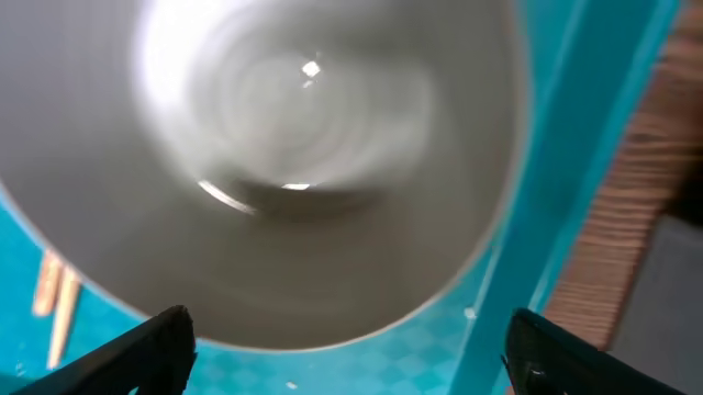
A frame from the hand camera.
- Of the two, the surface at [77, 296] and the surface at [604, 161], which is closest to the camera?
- The surface at [604, 161] is in front.
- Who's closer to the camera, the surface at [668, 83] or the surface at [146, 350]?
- The surface at [146, 350] sits closer.
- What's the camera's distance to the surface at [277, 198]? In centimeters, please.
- Looks like 13.0 cm.
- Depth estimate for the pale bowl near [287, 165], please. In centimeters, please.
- That's 12.5 cm.
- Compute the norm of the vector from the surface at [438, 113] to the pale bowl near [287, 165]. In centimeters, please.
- I get 5.4 cm.
